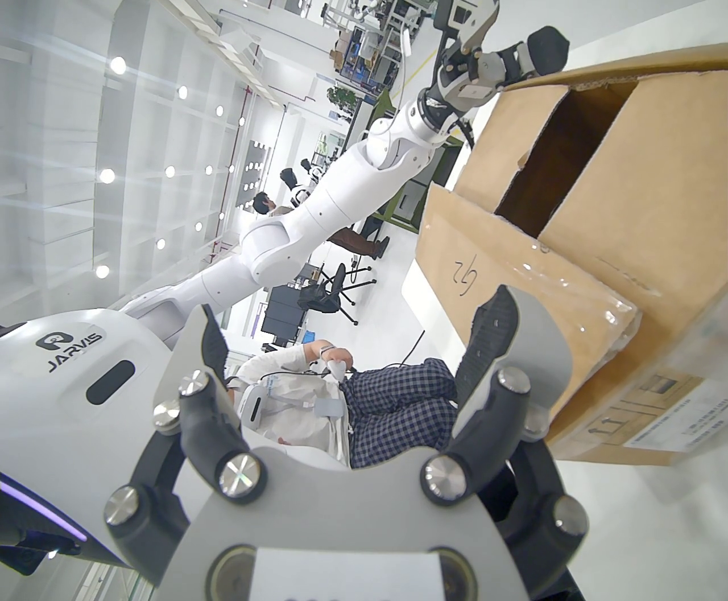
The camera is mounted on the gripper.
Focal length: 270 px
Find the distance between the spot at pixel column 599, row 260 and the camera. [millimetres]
Its depth is about 148 millimetres.
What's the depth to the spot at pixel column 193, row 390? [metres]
Depth: 0.074 metres.
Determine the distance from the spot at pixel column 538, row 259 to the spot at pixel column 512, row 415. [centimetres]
Looks like 13.2 centimetres.
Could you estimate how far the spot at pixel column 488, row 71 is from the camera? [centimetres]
29.9 centimetres or so.
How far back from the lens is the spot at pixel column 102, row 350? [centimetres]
It's 32.2 centimetres away.
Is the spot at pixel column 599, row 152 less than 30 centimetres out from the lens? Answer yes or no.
yes
